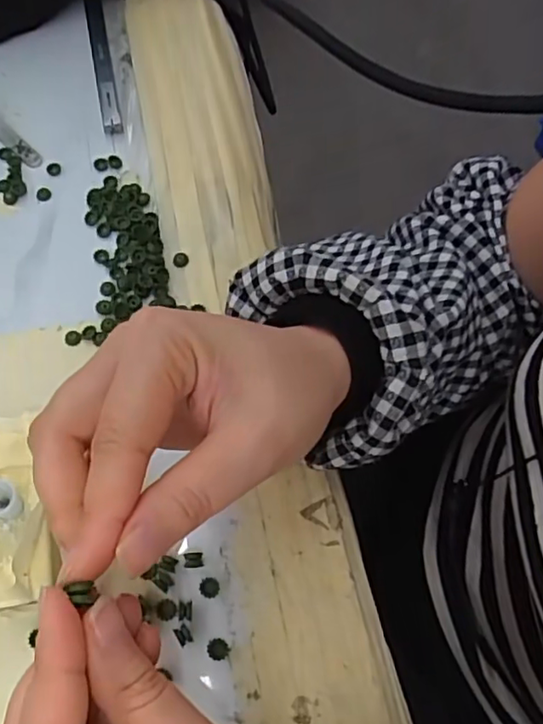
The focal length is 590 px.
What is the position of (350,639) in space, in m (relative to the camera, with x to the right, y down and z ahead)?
(0.032, 0.118, 0.245)

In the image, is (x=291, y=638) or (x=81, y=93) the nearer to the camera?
(x=291, y=638)

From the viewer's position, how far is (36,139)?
13.72 inches

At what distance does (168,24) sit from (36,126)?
0.11 metres

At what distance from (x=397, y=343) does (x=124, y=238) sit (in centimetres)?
16.1

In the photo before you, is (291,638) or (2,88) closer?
(291,638)

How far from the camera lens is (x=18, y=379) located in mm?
283

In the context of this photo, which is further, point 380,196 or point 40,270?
point 380,196

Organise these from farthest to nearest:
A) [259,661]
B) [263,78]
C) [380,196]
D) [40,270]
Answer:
1. [380,196]
2. [263,78]
3. [40,270]
4. [259,661]

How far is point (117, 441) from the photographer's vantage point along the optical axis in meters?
0.17

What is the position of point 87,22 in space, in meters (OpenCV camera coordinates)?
(-0.117, -0.207, 0.381)

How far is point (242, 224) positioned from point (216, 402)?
171 millimetres

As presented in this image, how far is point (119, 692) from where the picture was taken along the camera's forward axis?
0.469 feet

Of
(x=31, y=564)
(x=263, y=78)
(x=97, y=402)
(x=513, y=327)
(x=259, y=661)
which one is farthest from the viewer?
(x=263, y=78)

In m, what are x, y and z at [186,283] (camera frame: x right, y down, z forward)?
(-0.047, -0.039, 0.313)

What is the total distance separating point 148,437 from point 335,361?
0.283 feet

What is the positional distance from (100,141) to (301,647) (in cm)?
29.4

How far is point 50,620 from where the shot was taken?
14.1cm

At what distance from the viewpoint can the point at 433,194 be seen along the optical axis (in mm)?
374

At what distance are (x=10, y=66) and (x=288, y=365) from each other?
0.998 ft

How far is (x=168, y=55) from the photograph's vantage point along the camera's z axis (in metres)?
0.38

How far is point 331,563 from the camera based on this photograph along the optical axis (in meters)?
0.26

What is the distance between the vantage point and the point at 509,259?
0.35 m
